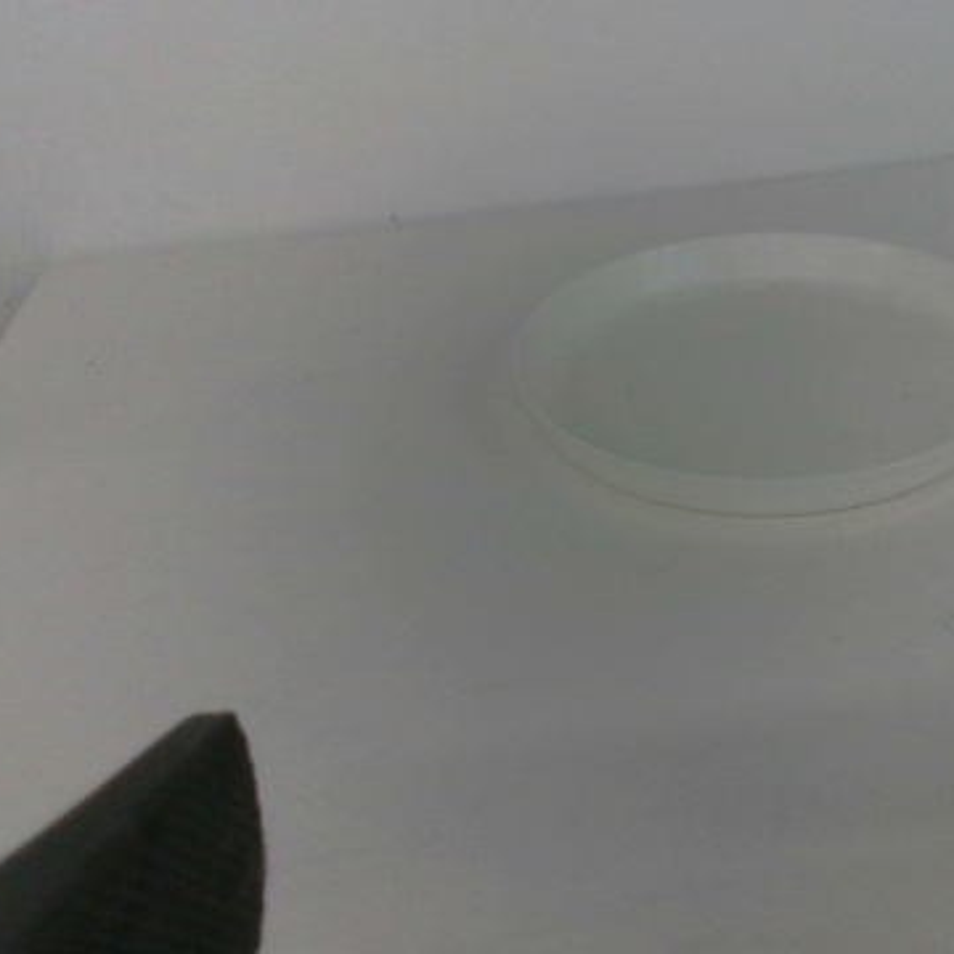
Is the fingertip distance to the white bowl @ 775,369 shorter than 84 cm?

Yes.

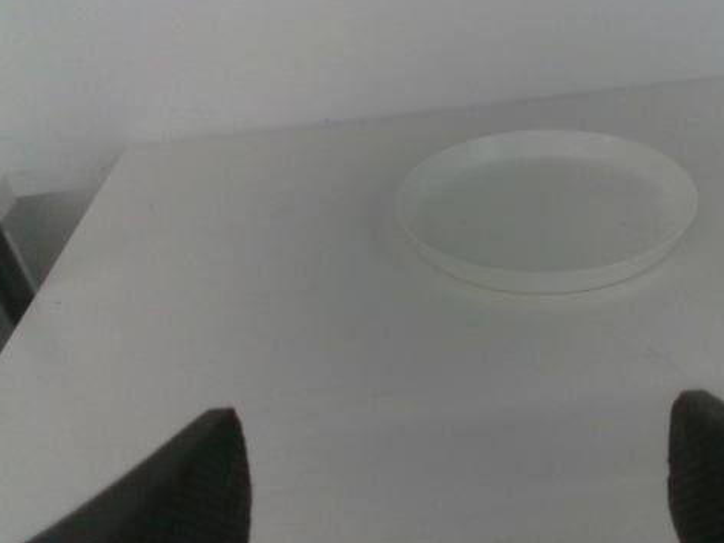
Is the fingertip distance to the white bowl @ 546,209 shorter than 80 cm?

Yes.

